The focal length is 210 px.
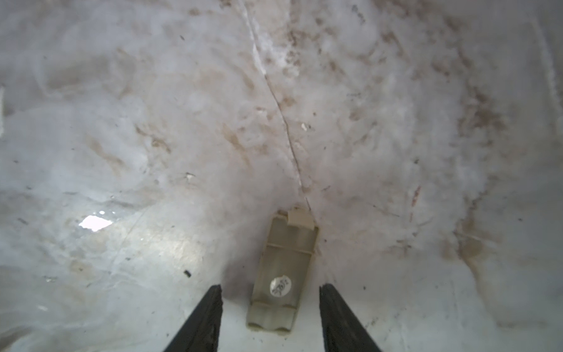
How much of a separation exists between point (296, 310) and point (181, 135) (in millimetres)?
93

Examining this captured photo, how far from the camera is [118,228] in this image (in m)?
0.09

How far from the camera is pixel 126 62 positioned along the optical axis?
79 mm

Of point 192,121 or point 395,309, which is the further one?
point 395,309

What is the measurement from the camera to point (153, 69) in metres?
0.08

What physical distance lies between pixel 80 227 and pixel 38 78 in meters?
0.06

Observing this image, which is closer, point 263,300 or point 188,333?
point 188,333

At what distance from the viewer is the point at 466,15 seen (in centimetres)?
9.2

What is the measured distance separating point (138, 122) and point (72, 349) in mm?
107

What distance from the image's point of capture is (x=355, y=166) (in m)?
0.10

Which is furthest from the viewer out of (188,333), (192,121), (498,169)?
(498,169)

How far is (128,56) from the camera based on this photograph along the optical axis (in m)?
0.08

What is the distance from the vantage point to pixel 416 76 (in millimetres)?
94

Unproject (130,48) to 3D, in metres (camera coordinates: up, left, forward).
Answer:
(0.046, 0.058, 0.078)

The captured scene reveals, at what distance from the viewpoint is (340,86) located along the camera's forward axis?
0.09 metres

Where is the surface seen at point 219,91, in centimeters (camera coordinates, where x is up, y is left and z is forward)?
(3.2, 2.6, 8.5)

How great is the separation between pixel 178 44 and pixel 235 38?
0.073 ft
